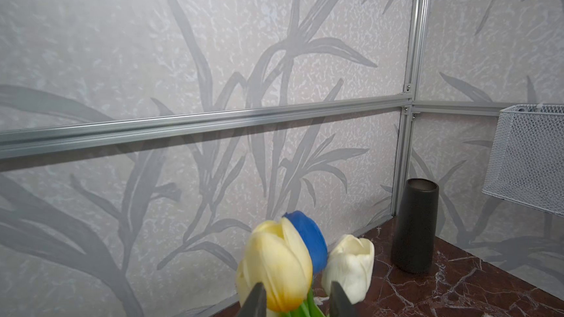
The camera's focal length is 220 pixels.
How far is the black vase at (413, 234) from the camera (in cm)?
51.2
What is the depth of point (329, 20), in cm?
50.9
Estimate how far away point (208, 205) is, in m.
0.461
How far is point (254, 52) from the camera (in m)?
0.437
